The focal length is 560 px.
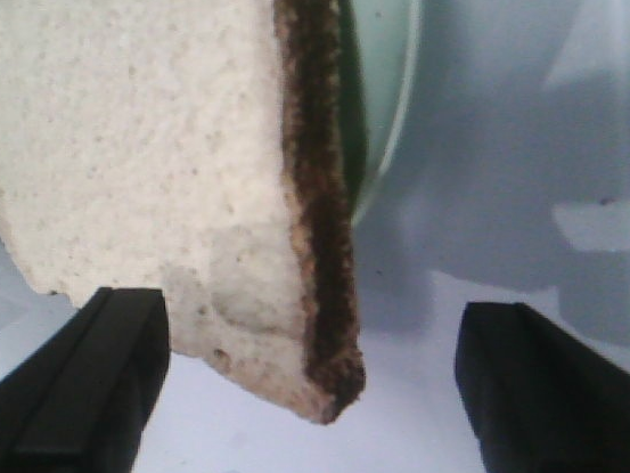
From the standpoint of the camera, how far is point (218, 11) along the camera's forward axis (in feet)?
0.332

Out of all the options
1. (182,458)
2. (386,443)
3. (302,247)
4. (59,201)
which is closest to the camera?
(302,247)

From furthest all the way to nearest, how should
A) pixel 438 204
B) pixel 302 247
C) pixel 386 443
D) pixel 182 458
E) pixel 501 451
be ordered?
pixel 182 458
pixel 386 443
pixel 438 204
pixel 302 247
pixel 501 451

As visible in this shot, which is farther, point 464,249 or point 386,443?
point 386,443

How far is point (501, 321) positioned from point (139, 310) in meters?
0.064

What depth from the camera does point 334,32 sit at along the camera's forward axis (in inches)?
4.06

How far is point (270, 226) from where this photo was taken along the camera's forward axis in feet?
0.362

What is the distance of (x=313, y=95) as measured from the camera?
0.335 ft

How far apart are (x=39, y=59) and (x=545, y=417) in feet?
0.457

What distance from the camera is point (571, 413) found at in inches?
3.17

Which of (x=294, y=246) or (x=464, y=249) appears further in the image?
(x=464, y=249)

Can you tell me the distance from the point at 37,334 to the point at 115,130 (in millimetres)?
289

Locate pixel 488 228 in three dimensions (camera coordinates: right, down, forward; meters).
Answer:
(0.038, -0.002, 0.125)

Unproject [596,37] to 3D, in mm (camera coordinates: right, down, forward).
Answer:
(47, -33, 92)

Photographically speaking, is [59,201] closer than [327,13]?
No

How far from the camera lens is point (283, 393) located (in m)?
0.121

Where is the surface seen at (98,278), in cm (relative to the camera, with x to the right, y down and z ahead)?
(-6.0, 1.2, 15.7)

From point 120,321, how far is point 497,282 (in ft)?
0.273

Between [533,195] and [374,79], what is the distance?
40mm

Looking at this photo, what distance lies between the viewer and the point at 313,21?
0.325 feet

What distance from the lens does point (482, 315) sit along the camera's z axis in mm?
103

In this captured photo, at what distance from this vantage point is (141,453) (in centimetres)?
36.2

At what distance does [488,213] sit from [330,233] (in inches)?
1.46
